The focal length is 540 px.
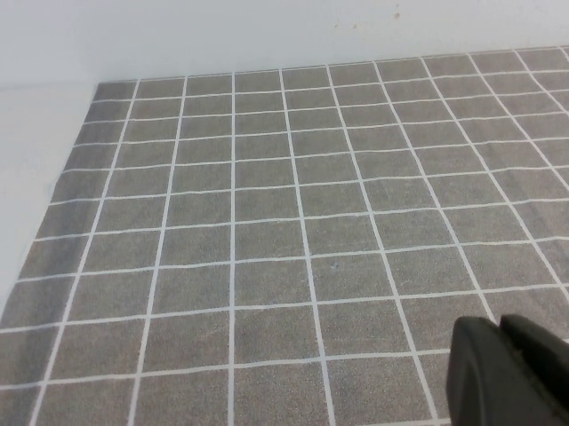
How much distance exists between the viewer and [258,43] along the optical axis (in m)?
0.581

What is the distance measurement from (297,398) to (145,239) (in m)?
0.166

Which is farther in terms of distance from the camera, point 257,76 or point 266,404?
point 257,76

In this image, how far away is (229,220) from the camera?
0.398 meters

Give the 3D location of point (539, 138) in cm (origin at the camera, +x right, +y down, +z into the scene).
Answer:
(22.5, -7.1, 47.2)

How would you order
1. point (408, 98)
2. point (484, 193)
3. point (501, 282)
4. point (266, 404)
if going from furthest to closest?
point (408, 98) > point (484, 193) > point (501, 282) > point (266, 404)

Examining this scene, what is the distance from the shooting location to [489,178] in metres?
0.429

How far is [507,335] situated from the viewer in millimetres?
100

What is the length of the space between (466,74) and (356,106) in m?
0.138

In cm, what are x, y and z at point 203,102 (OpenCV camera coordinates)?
(-7.9, -11.9, 54.4)

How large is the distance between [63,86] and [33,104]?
4.3 centimetres

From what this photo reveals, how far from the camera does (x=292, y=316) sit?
0.325 meters

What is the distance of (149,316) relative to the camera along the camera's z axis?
32.9cm

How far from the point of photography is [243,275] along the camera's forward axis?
35.3 cm

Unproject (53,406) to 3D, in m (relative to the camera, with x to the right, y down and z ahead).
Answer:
(-0.119, 0.098, 0.283)

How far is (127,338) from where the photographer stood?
0.316 meters

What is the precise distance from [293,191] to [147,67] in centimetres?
26.7

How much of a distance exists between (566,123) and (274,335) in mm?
351

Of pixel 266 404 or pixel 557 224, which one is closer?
pixel 266 404

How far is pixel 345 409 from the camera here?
277 mm

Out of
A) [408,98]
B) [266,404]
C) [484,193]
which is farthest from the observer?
[408,98]

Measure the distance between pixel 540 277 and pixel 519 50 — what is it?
36.5 cm

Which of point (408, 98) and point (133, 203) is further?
point (408, 98)
